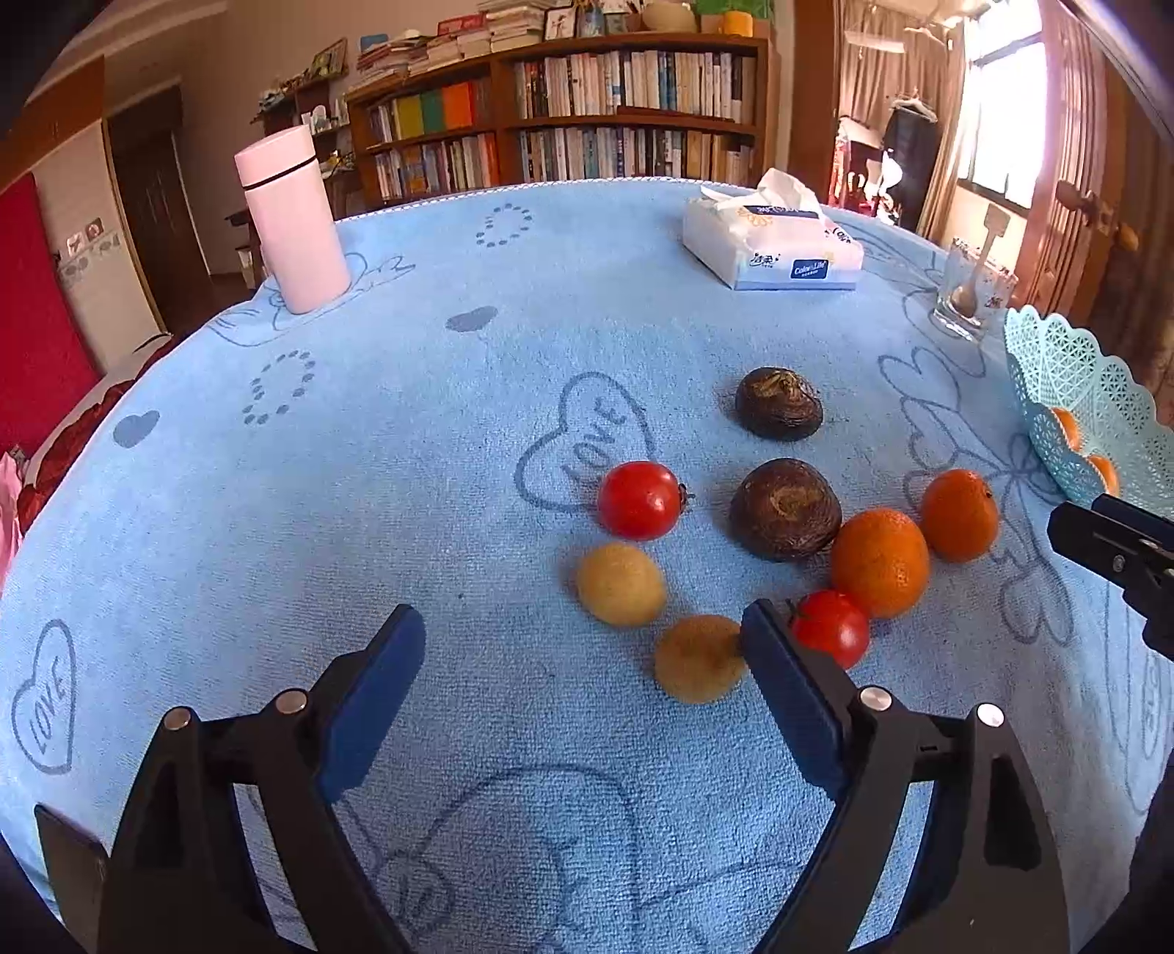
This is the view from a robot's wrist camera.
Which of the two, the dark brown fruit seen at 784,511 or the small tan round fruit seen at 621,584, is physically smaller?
The small tan round fruit.

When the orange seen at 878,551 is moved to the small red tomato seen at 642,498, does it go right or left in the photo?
Left.

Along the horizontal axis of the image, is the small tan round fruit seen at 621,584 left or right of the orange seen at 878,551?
Left.

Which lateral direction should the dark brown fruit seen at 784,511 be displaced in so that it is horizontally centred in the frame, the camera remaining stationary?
Left.

